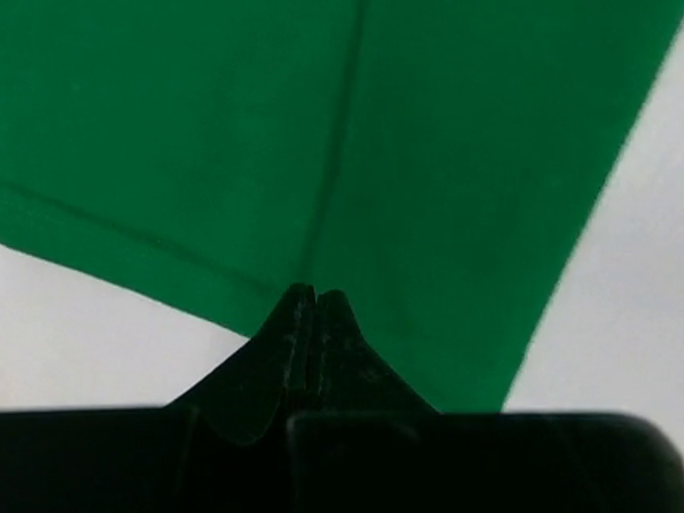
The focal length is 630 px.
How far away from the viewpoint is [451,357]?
0.199 metres

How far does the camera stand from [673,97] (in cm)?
15.8

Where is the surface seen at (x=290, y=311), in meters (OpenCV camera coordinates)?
(-0.010, 0.010, 0.122)

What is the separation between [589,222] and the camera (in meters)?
0.176

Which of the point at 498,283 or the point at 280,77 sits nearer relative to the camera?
the point at 280,77

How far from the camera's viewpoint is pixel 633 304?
186 millimetres

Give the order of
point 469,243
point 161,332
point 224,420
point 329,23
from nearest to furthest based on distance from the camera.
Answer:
point 224,420 → point 329,23 → point 469,243 → point 161,332

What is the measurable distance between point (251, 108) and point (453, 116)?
54 millimetres

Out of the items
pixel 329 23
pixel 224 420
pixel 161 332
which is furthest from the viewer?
pixel 161 332

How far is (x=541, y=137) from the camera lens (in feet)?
0.544

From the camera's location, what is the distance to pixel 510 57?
0.514ft

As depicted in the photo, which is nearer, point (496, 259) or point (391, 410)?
point (391, 410)

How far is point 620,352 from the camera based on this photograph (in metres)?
0.194

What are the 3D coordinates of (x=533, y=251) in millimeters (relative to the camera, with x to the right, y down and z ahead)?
(55, -1, 181)

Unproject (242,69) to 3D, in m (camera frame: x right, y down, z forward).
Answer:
(-0.026, -0.049, 0.163)

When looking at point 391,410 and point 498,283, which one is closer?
point 391,410

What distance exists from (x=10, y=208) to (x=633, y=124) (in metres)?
0.178

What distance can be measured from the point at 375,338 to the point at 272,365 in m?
0.104

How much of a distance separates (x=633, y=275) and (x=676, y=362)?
3.5cm

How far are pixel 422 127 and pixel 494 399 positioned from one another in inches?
3.69

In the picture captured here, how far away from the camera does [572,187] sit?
172 mm

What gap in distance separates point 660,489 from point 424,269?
0.504 feet

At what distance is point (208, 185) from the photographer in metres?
0.178
